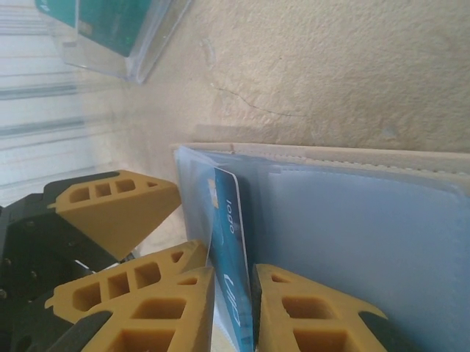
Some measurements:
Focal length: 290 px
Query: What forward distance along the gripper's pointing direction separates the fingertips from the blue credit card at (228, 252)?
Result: about 1.2 centimetres
